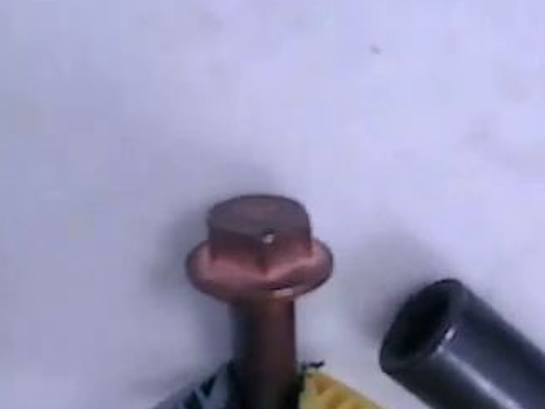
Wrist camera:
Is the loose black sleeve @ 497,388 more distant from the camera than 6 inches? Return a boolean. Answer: False
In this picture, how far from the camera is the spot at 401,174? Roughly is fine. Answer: Approximately 5 inches.
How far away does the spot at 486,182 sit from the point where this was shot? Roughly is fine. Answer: Approximately 5 inches.
